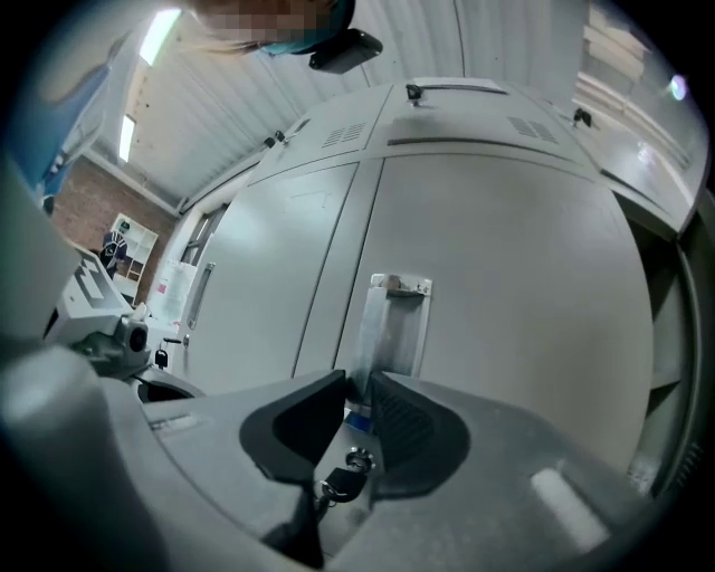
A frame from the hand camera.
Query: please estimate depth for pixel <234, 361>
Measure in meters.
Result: around 0.142m
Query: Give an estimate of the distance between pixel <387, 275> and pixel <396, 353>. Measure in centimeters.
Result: around 5.4cm
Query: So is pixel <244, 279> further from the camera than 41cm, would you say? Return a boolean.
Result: false
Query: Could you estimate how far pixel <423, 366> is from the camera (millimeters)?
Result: around 90mm
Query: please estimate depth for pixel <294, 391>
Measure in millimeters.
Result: around 70mm
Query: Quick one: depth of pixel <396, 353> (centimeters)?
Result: around 10.9cm
